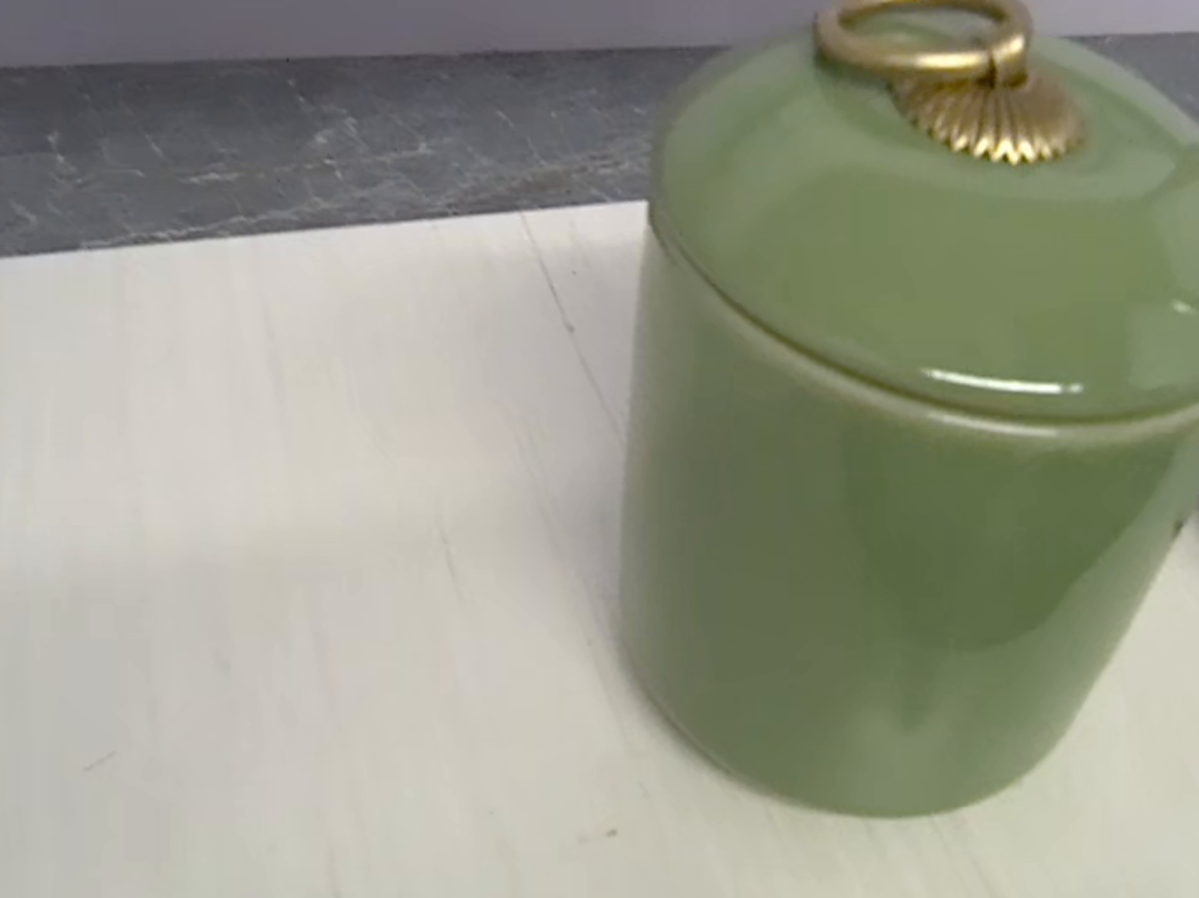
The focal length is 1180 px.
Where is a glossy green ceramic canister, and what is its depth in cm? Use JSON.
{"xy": [961, 266], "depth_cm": 12.0}
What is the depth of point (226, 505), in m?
0.191
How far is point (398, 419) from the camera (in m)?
0.210
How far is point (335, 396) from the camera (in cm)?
21.1
